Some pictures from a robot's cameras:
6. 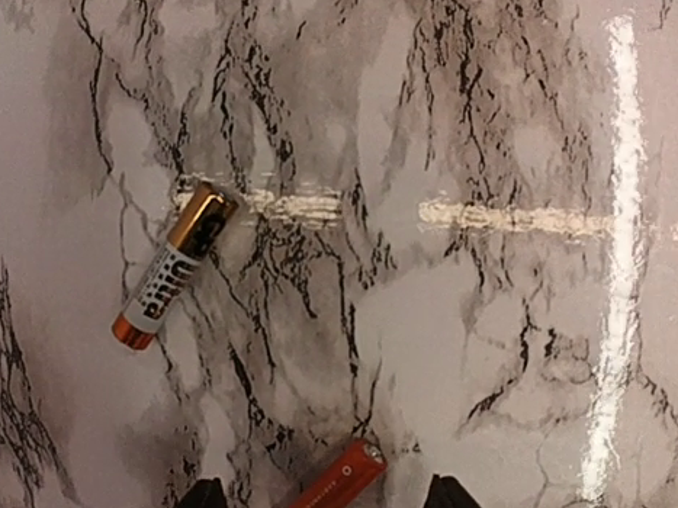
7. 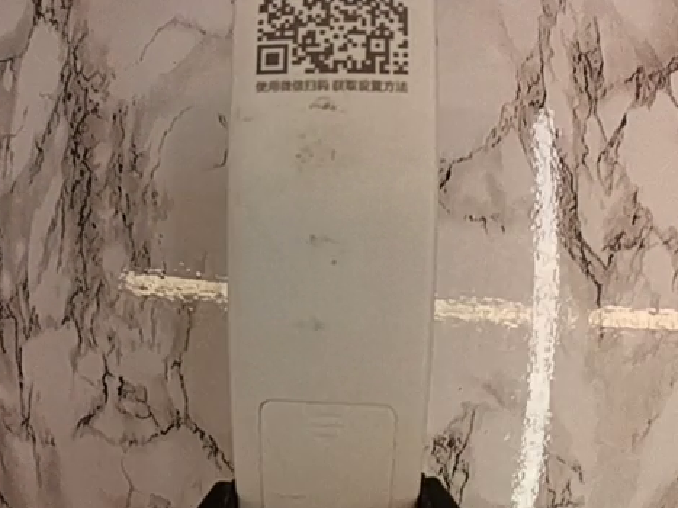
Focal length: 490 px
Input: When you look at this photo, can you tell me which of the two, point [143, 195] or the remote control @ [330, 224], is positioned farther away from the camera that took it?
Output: Point [143, 195] is more distant.
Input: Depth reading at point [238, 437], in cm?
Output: Around 8.2 centimetres.
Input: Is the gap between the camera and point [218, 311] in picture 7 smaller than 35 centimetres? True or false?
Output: true
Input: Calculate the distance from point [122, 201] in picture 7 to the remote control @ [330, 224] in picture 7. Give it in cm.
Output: Close to 12.0 centimetres.
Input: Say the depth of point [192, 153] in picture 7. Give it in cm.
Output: It's roughly 16.8 centimetres from the lens.
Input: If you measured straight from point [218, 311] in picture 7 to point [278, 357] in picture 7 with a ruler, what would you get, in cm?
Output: About 8.6 centimetres.
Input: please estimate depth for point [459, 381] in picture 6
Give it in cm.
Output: About 11.1 centimetres from the camera.
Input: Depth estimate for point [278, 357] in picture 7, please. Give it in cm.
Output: Approximately 8.0 centimetres.
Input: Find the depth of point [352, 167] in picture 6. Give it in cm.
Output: Approximately 11.0 centimetres.
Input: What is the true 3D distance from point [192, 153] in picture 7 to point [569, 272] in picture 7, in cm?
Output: About 13.9 centimetres, straight-line.
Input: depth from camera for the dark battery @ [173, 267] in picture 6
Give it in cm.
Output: About 10.5 centimetres from the camera.
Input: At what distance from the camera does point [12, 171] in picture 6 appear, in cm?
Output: I'd estimate 11.7 centimetres.
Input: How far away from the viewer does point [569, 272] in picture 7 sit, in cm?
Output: Point [569, 272] in picture 7 sits about 15.6 centimetres away.
